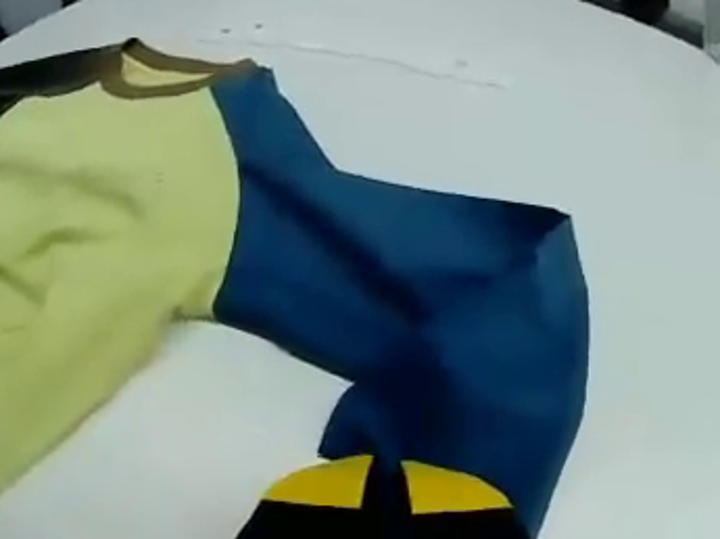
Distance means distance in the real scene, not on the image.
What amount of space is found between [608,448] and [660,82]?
0.47m

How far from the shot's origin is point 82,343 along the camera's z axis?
140mm

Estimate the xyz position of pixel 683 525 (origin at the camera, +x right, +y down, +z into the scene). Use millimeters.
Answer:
(111, 90, 103)

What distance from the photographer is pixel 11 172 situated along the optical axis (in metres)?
0.21

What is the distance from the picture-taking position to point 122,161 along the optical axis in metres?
0.21

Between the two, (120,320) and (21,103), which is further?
(21,103)

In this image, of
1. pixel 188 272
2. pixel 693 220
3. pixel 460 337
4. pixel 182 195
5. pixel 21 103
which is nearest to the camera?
pixel 460 337

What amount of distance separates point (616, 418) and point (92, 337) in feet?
0.64

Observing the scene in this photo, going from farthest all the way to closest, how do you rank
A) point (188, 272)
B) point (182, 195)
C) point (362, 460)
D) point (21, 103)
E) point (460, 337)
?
point (21, 103), point (182, 195), point (188, 272), point (460, 337), point (362, 460)

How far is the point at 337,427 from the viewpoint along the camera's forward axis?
5.05 inches

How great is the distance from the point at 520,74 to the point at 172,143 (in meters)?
0.28

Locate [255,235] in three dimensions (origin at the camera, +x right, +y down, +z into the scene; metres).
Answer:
(-0.043, -0.014, 0.180)

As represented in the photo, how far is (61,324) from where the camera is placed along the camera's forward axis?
5.68 inches

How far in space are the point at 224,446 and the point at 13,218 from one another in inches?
6.89

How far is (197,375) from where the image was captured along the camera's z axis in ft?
0.46

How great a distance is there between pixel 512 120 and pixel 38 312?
0.29 m

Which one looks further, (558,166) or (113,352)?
(558,166)

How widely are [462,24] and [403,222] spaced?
0.36 meters

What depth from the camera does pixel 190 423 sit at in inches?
5.06

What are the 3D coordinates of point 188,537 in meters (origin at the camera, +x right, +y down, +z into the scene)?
(-0.050, 0.077, 0.104)

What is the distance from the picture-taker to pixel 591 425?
132 millimetres

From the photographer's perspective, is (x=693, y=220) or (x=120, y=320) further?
(x=693, y=220)

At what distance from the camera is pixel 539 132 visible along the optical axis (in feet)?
0.86
